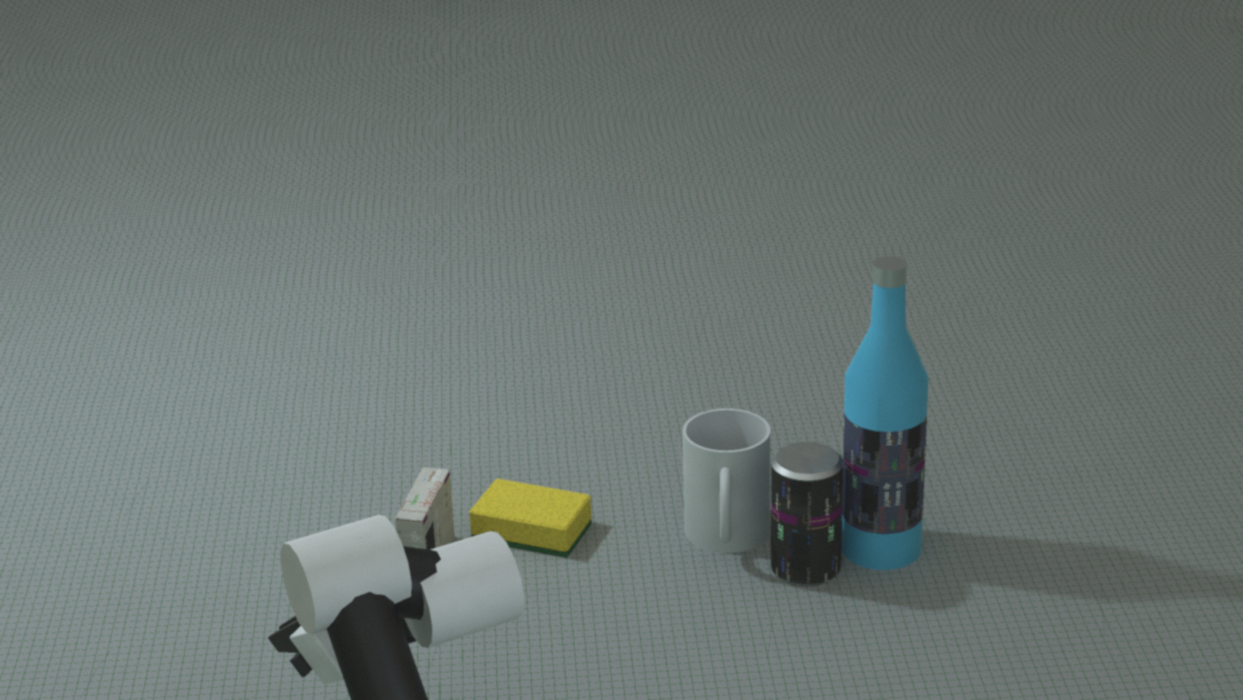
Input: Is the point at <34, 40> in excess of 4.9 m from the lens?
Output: No
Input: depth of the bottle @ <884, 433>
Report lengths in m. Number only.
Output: 1.99
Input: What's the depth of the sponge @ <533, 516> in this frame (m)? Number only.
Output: 2.09
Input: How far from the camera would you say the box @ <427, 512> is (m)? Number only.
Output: 2.03
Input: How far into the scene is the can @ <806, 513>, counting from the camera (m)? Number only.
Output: 1.99
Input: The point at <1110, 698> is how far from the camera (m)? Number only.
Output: 1.87
